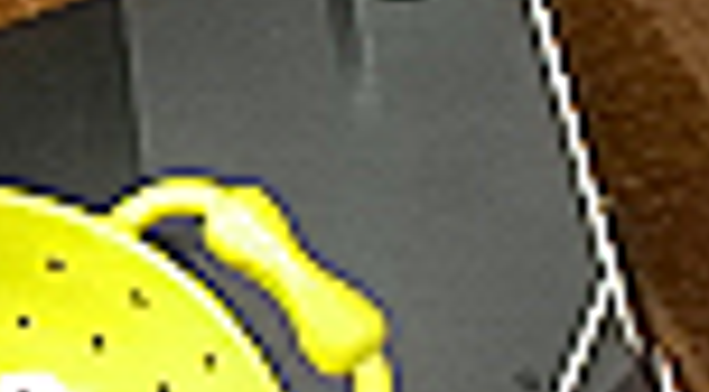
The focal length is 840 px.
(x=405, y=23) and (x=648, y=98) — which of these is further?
(x=648, y=98)

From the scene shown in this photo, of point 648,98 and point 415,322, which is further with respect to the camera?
point 648,98

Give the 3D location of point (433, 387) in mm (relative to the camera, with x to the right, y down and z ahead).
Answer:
(35, 89, 409)

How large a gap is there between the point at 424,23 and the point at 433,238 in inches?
4.56

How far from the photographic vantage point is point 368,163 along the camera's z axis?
0.457m

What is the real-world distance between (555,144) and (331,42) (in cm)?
13.0

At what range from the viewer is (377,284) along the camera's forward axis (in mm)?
439

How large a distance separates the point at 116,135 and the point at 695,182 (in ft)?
1.466

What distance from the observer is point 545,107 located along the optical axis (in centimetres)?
43.7

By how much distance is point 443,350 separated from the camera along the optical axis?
0.414 metres

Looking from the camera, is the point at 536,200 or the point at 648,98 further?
the point at 648,98

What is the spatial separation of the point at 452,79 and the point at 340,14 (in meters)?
0.073

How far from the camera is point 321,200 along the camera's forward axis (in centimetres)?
45.8

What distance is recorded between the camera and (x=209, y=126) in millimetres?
479

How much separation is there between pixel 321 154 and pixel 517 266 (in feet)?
0.385

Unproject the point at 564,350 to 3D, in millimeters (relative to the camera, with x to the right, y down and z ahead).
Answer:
(89, 67, 395)

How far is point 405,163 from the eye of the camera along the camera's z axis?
45.2 cm

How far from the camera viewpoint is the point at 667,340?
27.39 inches

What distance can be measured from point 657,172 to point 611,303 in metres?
0.333

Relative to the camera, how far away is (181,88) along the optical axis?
1.602ft

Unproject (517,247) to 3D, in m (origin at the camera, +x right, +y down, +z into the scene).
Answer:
(0.074, 0.024, 0.419)
